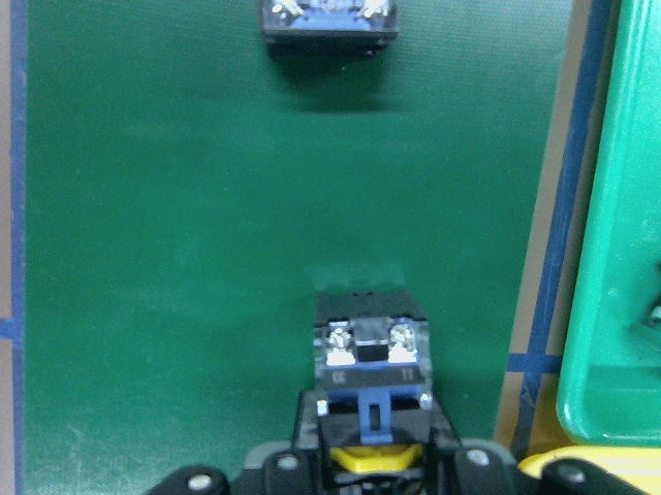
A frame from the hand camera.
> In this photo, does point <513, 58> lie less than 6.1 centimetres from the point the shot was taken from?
no
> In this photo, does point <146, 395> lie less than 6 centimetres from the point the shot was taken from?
no
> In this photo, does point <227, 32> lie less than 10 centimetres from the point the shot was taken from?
no
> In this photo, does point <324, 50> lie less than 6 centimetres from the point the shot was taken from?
no
